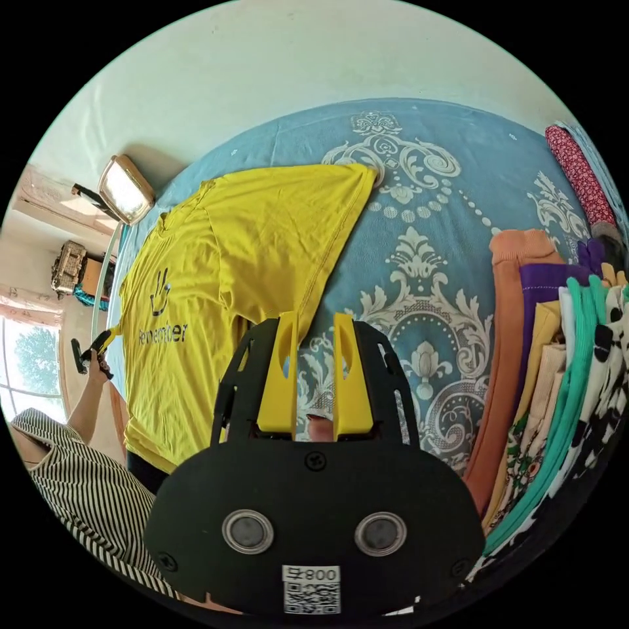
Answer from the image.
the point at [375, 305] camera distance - 9 inches
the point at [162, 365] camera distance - 15 inches
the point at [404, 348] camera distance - 9 inches
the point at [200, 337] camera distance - 13 inches
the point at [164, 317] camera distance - 16 inches
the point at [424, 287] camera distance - 9 inches
